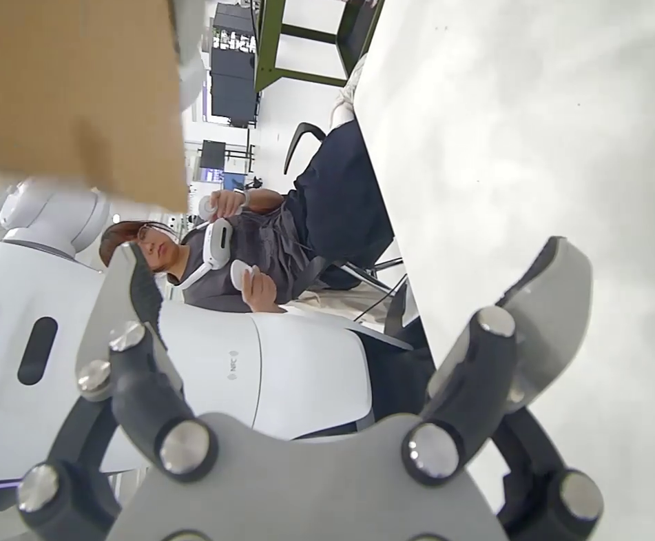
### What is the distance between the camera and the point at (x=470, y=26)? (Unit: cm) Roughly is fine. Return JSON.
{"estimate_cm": 31}

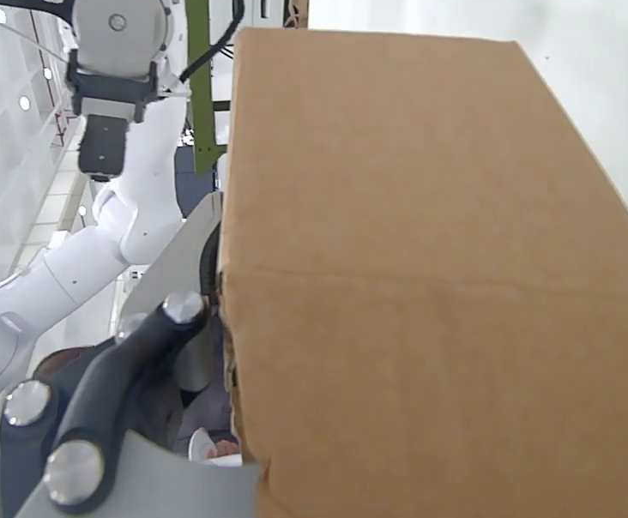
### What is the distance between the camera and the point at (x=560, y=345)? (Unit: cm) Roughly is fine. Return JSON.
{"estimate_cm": 7}

